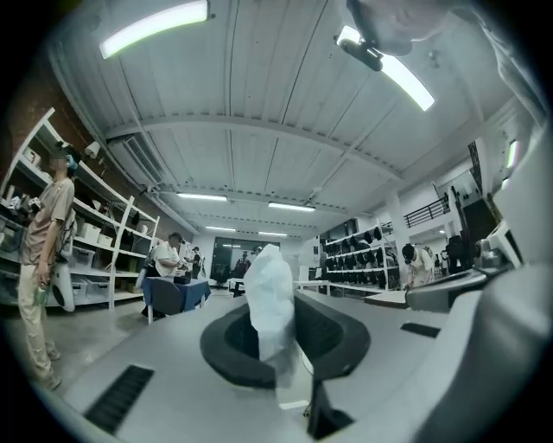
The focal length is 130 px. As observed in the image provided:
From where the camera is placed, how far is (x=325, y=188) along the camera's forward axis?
9.411 ft

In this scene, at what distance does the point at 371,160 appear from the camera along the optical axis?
5.958 ft

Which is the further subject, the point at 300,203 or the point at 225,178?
the point at 300,203

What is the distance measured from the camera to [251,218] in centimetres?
466.3

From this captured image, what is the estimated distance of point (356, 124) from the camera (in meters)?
1.38

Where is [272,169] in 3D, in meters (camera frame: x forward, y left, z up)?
(2.380, 0.116, 1.035)

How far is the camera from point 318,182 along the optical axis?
2.69 metres

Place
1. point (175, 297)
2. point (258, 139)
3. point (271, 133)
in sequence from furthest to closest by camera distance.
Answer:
point (258, 139) → point (271, 133) → point (175, 297)

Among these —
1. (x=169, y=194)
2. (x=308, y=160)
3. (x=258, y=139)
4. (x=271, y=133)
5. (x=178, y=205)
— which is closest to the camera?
(x=271, y=133)

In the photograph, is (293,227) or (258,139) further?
(293,227)

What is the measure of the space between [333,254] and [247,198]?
2849 mm

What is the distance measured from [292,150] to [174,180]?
109.31 inches

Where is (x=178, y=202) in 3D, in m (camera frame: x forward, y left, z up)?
(3.537, 3.205, 0.648)

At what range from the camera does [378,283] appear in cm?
203.7

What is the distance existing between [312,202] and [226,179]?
224.7 cm

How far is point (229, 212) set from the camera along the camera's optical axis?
4.20 meters

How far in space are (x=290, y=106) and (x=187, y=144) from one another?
1.75 meters

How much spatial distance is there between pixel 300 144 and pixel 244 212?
293.2cm

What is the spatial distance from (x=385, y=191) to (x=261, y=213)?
3.55m

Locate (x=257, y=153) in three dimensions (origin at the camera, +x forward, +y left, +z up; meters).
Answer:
(2.033, 0.366, 1.179)

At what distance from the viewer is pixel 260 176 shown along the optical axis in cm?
260.5

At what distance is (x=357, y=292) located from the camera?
3.22 metres

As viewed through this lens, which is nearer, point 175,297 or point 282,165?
point 175,297
